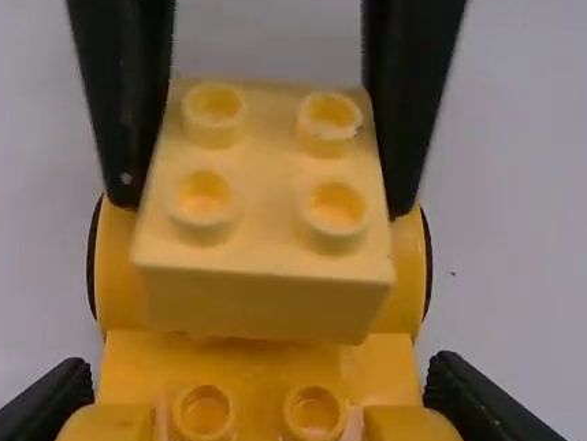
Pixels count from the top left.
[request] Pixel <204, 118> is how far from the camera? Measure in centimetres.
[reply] Roughly 7.9 cm
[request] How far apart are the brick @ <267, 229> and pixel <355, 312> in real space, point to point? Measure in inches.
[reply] Roughly 0.7 in
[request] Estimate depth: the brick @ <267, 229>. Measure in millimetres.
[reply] Roughly 71 mm
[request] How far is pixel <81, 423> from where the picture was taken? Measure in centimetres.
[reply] Roughly 7.3 cm
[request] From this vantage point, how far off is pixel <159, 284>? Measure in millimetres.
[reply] Roughly 69 mm
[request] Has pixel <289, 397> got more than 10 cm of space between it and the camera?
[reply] No
